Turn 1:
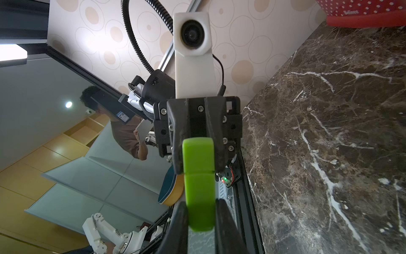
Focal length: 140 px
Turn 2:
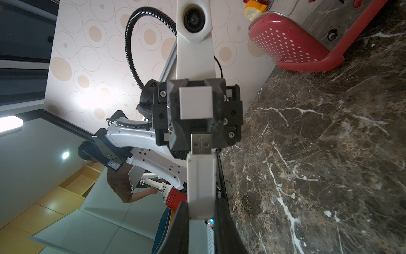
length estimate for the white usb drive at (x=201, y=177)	51mm
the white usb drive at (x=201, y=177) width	17mm
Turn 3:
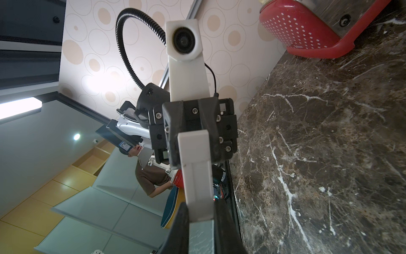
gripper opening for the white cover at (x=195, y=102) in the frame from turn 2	18mm
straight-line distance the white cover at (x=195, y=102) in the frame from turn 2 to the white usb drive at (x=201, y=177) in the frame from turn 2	43mm
